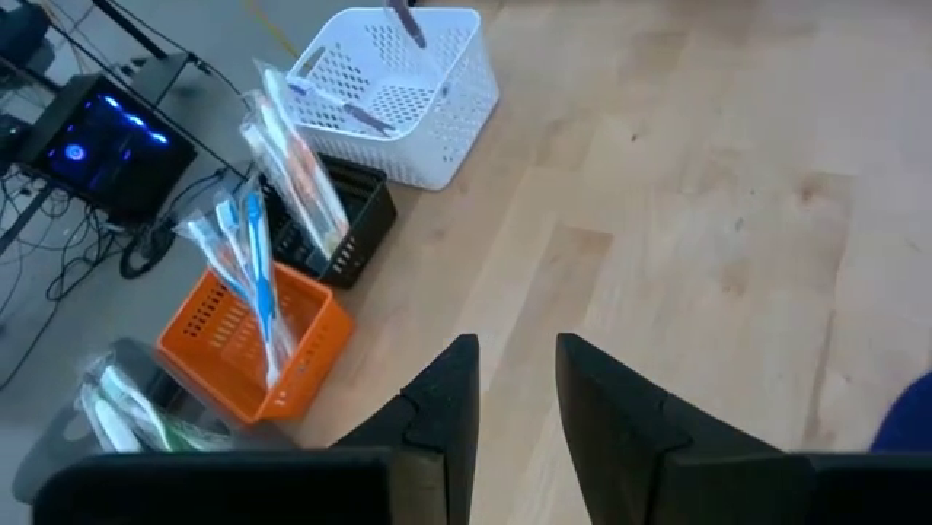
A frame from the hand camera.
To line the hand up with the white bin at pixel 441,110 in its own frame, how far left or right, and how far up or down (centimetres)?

The in-plane displacement from the gripper axis to the white bin at pixel 441,110 amounts to 3.4 cm to the left and 4.4 cm up.

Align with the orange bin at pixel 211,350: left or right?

Left, that's it.

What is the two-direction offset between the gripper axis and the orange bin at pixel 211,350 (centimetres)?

The gripper should go 25.4 cm to the left and 16.9 cm down.

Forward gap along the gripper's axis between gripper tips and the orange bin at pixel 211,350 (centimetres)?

29.1 cm along the approach axis.

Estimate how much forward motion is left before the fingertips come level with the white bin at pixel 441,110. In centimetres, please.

Around 31.1 cm to go.

